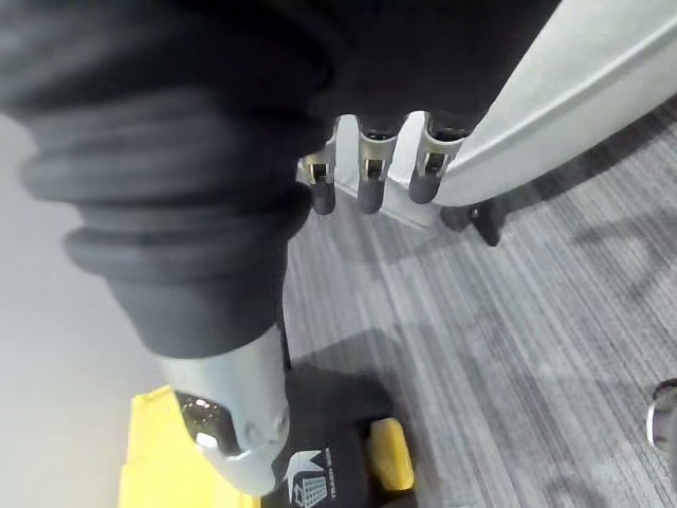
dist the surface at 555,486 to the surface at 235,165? It's about 0.661 m.
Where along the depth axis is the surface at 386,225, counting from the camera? I'd say 0.845 m.
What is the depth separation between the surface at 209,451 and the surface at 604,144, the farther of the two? 0.476 m, approximately.
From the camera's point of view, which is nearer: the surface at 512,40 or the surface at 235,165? Should be the surface at 235,165.
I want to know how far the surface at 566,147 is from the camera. Looks like 0.353 m.
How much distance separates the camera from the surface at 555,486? About 0.477 m.
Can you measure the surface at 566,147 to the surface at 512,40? Close to 0.373 m.
